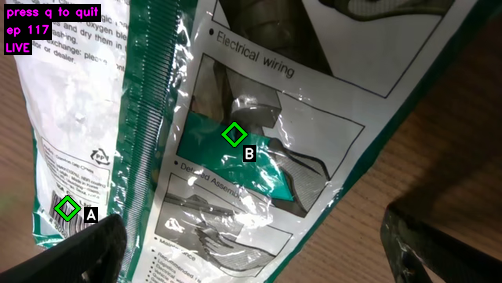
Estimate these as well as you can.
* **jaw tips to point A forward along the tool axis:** 25 mm
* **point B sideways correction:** left 4 mm
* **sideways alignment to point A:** left 88 mm
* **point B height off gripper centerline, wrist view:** up 39 mm
